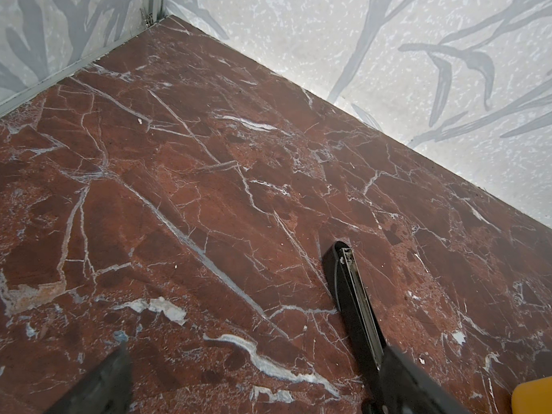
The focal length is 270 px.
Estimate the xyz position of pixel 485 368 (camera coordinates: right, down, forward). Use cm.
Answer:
(23.9, 17.4, 33.0)

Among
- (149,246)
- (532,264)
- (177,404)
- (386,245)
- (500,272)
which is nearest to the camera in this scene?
(177,404)

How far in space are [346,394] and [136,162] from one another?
292mm

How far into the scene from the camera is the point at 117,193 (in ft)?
0.821

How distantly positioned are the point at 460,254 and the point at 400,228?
4.41 inches

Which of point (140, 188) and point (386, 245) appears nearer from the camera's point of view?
point (140, 188)

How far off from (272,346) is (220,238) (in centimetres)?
10.6

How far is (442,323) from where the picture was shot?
1.119 feet

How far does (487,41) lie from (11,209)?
69.4 centimetres

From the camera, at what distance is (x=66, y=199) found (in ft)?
0.741

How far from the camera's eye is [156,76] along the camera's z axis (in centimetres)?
37.5

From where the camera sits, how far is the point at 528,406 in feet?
0.965

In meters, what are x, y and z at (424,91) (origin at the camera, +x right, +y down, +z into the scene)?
(0.288, -0.213, 0.558)

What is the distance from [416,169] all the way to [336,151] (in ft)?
0.629

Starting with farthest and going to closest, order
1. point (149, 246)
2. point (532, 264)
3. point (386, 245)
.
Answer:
point (532, 264) → point (386, 245) → point (149, 246)

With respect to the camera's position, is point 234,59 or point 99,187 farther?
point 234,59

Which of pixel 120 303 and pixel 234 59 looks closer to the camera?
pixel 120 303

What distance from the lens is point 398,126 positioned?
60.9cm

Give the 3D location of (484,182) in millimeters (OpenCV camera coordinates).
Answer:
(467, -52, 653)

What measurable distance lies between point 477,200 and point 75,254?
68.7 cm

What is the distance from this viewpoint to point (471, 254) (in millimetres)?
458

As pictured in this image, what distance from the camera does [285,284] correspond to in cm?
27.7

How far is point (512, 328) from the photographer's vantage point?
392 millimetres
